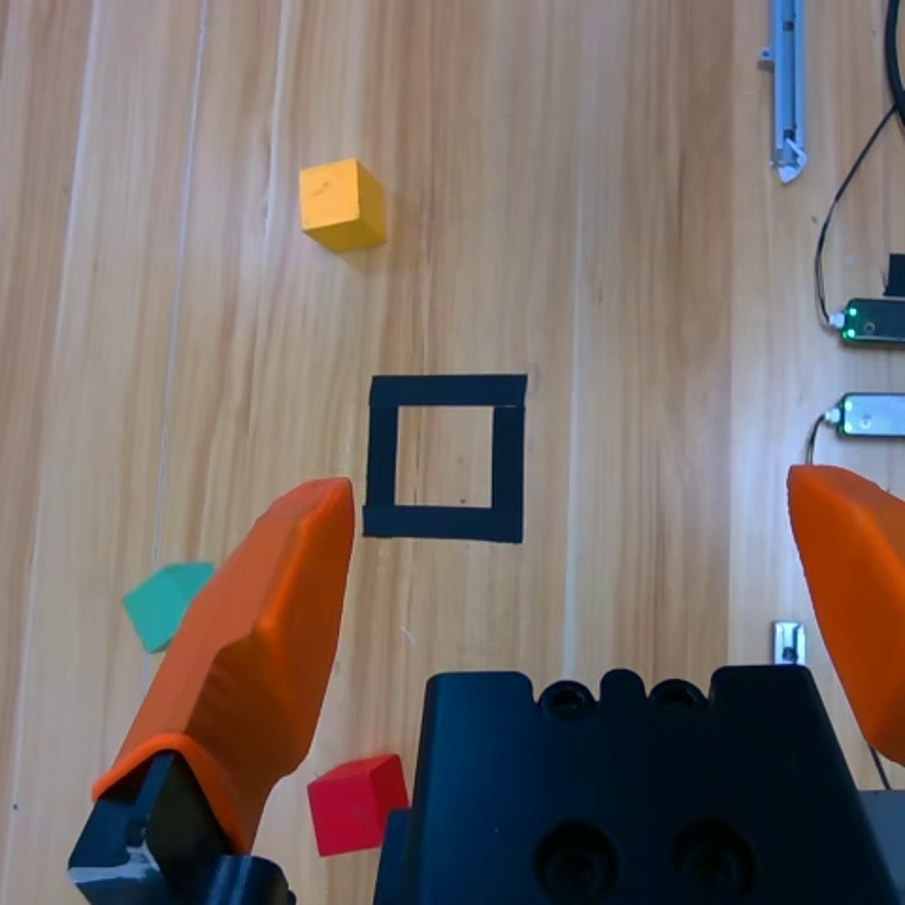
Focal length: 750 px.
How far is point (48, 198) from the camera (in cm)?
55.7
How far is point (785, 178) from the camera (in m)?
0.425
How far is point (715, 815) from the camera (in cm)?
6.6
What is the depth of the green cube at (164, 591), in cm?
44.5
